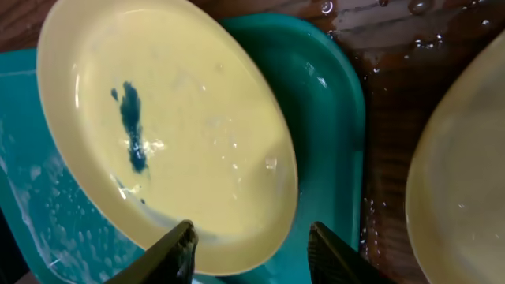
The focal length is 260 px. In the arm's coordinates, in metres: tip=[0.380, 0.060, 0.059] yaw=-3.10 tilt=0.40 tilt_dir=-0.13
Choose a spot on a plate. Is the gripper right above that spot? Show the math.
Plate: at (169, 128)
Where the gripper would land: (286, 175)
Offset right in the image ≈ -0.077 m
Offset up in the image ≈ 0.016 m
Image right, in the arm's axes = (cos(yaw), sin(yaw)) = (cos(-3.10), sin(-3.10)) = (-0.999, -0.042)
Image up, in the arm's axes = (-sin(yaw), cos(yaw)) = (0.042, -0.999)
Move = offset right · image right + offset up · image up = -0.077 · (-0.999, -0.042) + 0.016 · (0.042, -0.999) = (0.078, -0.013) m
Target = tip + move = (0.380, 0.060) + (0.078, -0.013) = (0.458, 0.047) m
Length of the move = √(0.078² + (-0.013)²) = 0.079 m
Lined up (within 0.02 m)? 0.079 ≥ 0.02, so no
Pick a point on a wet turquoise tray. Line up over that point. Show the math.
Wet turquoise tray: at (76, 251)
Where the gripper would land: (286, 175)
Offset right in the image ≈ -0.254 m
Offset up in the image ≈ -0.165 m
Image right, in the arm's axes = (cos(yaw), sin(yaw)) = (cos(-3.10), sin(-3.10)) = (-0.999, -0.042)
Image up, in the arm's axes = (-sin(yaw), cos(yaw)) = (0.042, -0.999)
Move = offset right · image right + offset up · image up = -0.254 · (-0.999, -0.042) + (-0.165) · (0.042, -0.999) = (0.247, 0.176) m
Target = tip + move = (0.380, 0.060) + (0.247, 0.176) = (0.627, 0.236) m
Length of the move = √(0.247² + 0.176²) = 0.303 m
Lined up already (within 0.02 m)? 0.303 ≥ 0.02, so no
